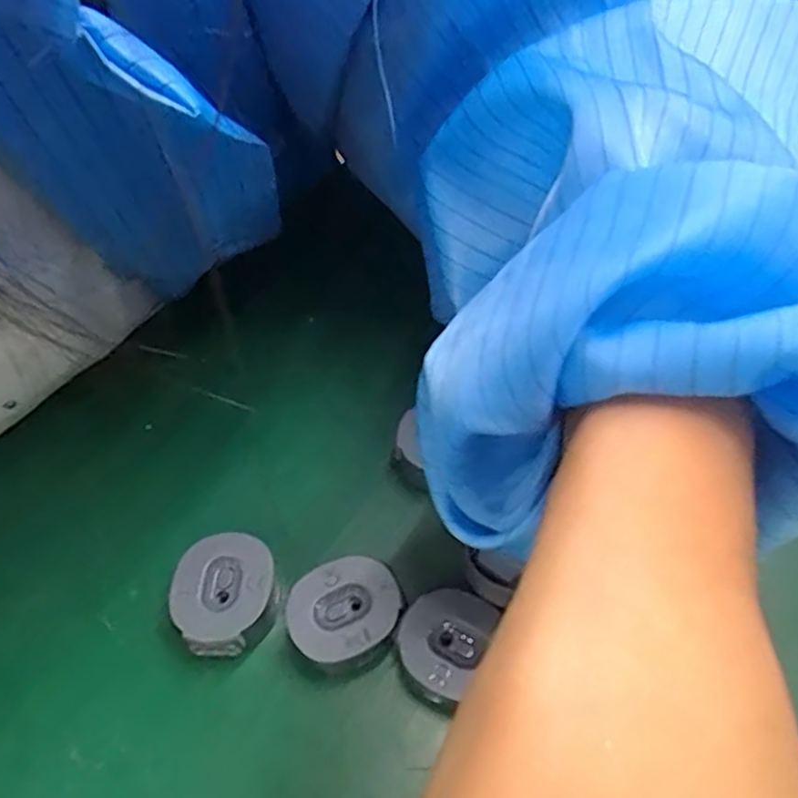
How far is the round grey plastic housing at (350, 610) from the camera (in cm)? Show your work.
Endpoints: (285, 608), (402, 608)
Physical span ≈ 3.0 cm
Span in pixels = 402 - 285 = 117 px
Focal length ≈ 690 px
Distance = focal length * physical span / span in pixels = 690 * 3.0 / 117 = 17.7 cm
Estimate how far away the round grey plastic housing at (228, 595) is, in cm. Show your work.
Endpoints: (222, 532), (222, 658)
Physical span ≈ 3.3 cm
Span in pixels = 658 - 532 = 126 px
Distance = focal length * physical span / span in pixels = 690 * 3.3 / 126 = 18.1 cm
